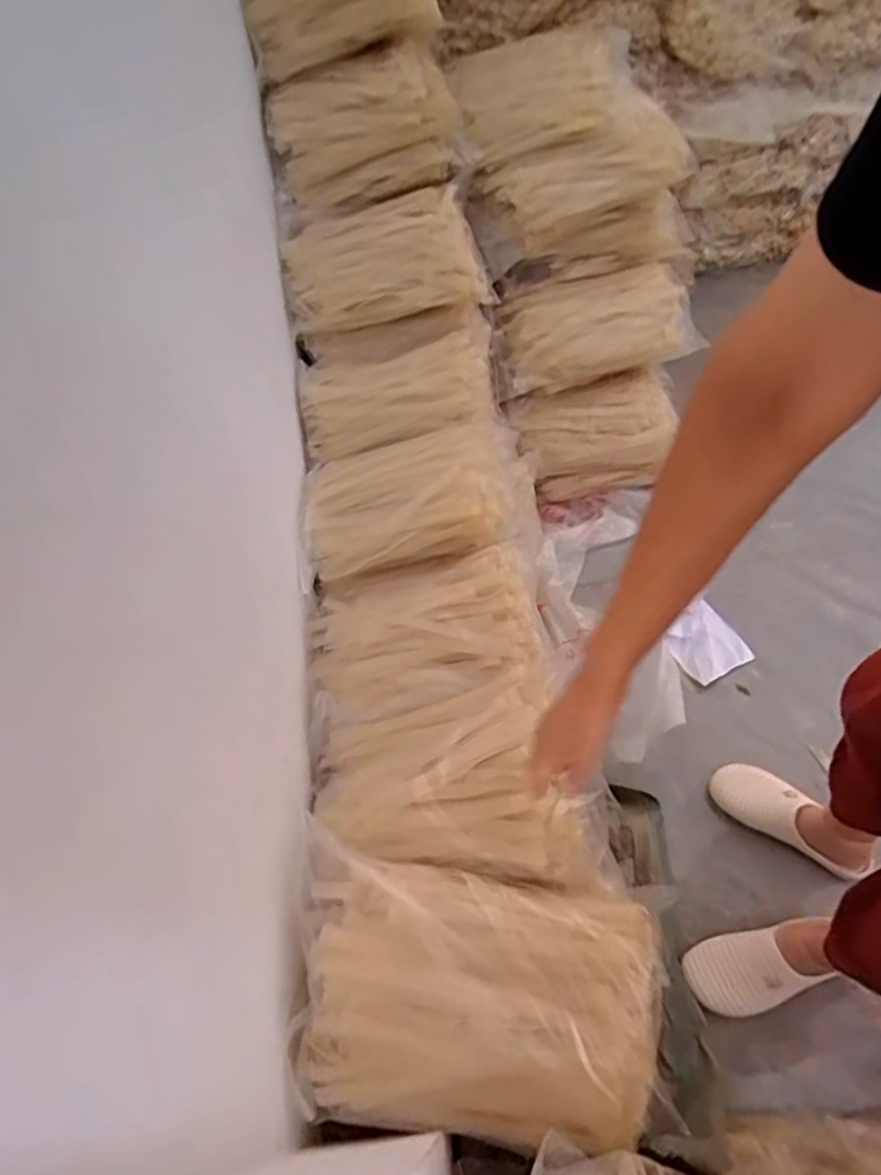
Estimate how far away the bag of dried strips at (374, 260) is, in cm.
128.7
